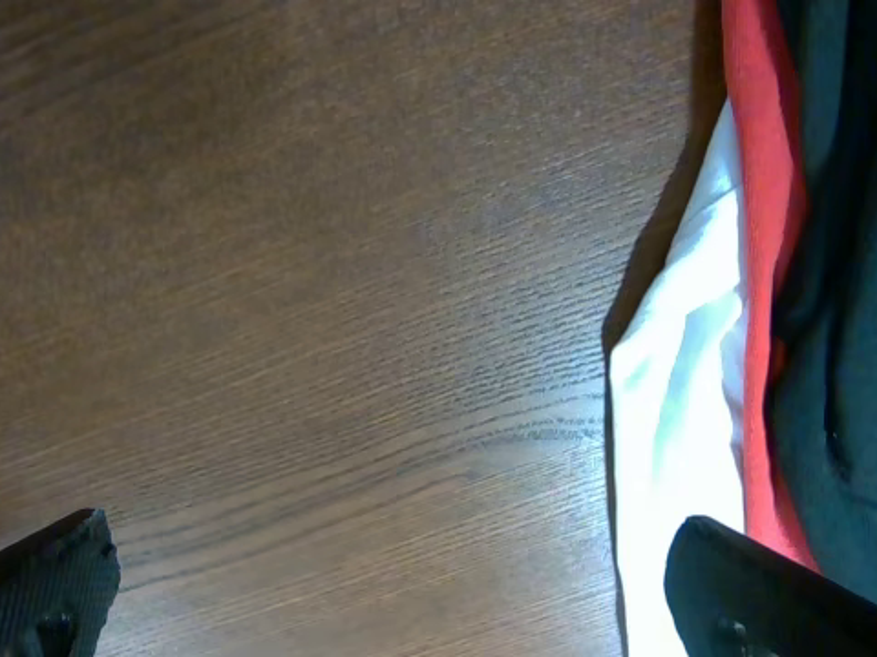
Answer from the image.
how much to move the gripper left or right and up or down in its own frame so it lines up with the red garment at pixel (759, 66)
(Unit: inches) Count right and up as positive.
+4.2, +2.7
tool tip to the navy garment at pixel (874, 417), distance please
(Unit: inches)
7.5
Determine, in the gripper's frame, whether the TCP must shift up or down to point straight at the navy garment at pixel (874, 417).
down
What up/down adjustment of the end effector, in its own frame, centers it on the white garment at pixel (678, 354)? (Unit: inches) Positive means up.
-1.0
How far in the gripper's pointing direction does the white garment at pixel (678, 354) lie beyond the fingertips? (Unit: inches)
4.6
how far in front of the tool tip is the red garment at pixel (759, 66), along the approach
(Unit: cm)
11.8
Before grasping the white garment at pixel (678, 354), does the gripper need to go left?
No
